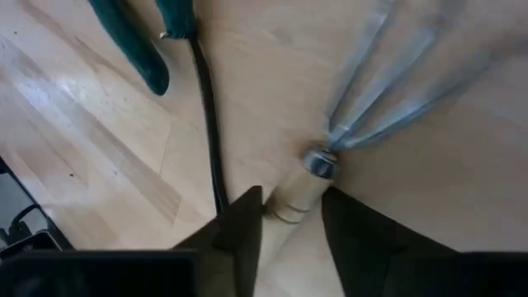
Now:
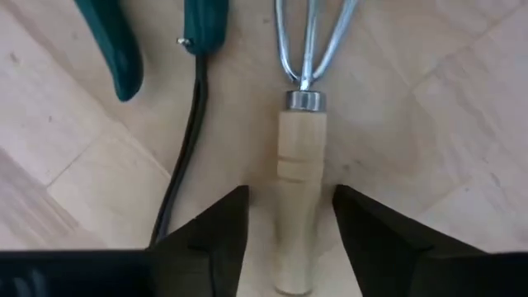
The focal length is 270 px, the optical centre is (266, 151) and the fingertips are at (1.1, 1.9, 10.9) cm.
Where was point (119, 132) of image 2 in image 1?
[177, 122]
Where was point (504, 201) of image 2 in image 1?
out of view
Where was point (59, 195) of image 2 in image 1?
[166, 178]
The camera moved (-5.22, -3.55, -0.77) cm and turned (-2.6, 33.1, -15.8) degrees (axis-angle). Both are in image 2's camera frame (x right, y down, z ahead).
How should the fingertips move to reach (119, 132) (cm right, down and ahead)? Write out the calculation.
Same point in image 1: (177, 122)
Lens distortion: small
Corrected for the turn = (177, 122) rotated by (2.6, -33.1, 15.8) degrees = (-47, 27)
Disparity in x = -47 - 119 = -166 px
Pixels from centre = -47 - 266 = -313 px
Depth = (focal length * move right - pixels from centre * move ahead) / disparity = (270 * (-5.22) - (-313) * (-0.77)) / (-166) = (-1409.4 - 241.01) / (-166) = -1650.41 / (-166) = 9.9 cm
Right of the camera = (x - centre x) * depth / focal length = (119 - 266) * 9.9 / 270 = -5.4 cm
Down from the camera = (y - centre y) * depth / focal length = (132 - 151) * 9.9 / 270 = -0.7 cm
From the fingertips = (right, down, depth) - fingertips = (-5.4, -0.7, 9.9) - (1.1, 1.9, 10.9) = (-6.5, -2.6, -1.0) cm
If I closed now, would that point be between the fingertips? no
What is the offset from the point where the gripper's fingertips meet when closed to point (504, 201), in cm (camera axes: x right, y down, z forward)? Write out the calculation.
Same point in image 1: out of view, so can't triangulate
Depth: about 10.3 cm
Right of the camera: about 9.2 cm
Down from the camera: about 2.0 cm
From the fingertips = (right, down, depth) - fingertips = (9.2, 2.0, 10.3) - (1.1, 1.9, 10.9) = (8.1, 0.1, -0.6) cm
If I closed now, would that point be between the fingertips? no
